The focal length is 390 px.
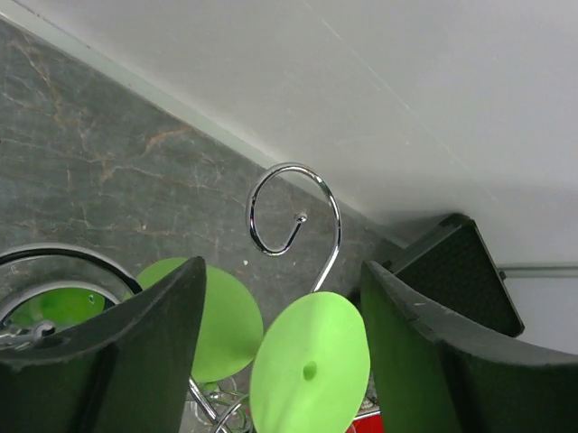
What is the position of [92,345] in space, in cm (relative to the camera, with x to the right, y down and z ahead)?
(-3.6, 2.3, 7.0)

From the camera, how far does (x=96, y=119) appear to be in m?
0.444

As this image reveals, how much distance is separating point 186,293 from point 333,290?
0.597 meters

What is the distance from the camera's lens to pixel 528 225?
70.4cm

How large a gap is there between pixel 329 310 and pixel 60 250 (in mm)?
337

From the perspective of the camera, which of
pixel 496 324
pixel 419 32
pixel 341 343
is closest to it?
pixel 341 343

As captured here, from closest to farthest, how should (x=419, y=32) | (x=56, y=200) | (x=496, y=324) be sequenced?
(x=419, y=32)
(x=56, y=200)
(x=496, y=324)

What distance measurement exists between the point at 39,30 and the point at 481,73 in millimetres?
467

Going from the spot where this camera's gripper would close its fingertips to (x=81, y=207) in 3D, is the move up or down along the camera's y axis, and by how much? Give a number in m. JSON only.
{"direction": "up", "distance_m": 0.028}

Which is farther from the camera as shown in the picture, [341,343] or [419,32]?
[419,32]

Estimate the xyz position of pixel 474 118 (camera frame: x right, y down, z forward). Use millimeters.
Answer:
(221, -116, 462)

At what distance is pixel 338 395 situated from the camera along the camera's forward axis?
0.622 feet

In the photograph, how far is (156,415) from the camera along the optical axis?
0.087m

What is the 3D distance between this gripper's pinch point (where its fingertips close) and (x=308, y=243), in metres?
0.511

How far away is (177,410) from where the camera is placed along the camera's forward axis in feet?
0.340

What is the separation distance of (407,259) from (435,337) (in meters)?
0.650

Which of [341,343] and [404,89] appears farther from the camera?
[404,89]

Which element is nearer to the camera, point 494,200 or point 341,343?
point 341,343

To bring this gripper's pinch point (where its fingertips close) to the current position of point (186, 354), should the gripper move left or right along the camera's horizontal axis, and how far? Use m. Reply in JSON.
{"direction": "left", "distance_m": 0.028}

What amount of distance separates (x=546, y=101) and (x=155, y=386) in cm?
47.6

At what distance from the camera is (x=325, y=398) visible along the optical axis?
0.185 m

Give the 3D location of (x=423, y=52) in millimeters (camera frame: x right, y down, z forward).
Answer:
(133, -163, 386)

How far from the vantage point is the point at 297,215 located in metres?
0.651

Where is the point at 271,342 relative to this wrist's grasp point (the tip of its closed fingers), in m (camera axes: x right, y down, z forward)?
(-0.005, 0.036, 0.022)

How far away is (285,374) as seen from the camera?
0.572 feet

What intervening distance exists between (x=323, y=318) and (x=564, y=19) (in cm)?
33.5

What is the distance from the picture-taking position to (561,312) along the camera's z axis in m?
0.839
